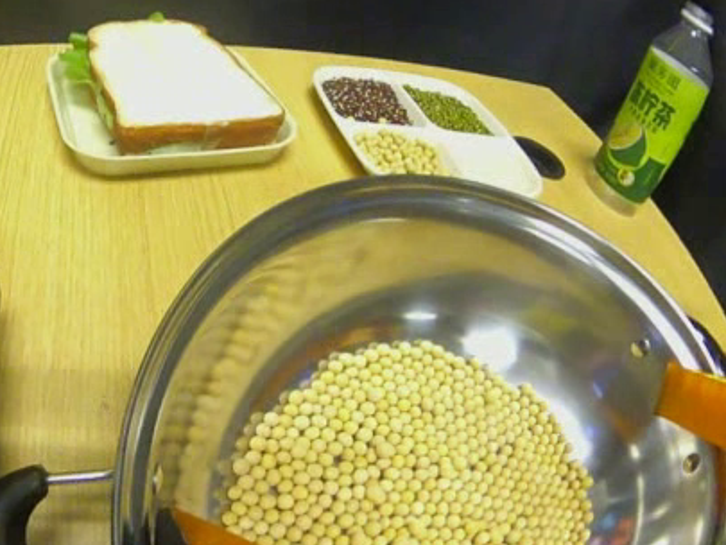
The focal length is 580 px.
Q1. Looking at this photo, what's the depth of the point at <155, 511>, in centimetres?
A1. Somewhere near 12.8 cm.

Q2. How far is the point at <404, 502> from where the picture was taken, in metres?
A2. Approximately 0.205 m.

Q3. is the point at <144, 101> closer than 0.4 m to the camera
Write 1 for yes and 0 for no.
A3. 1

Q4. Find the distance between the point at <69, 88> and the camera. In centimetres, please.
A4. Its depth is about 32.1 cm.

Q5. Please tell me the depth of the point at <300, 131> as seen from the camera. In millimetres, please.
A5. Approximately 374 mm.

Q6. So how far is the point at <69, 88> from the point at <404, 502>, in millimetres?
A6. My estimate is 333 mm.

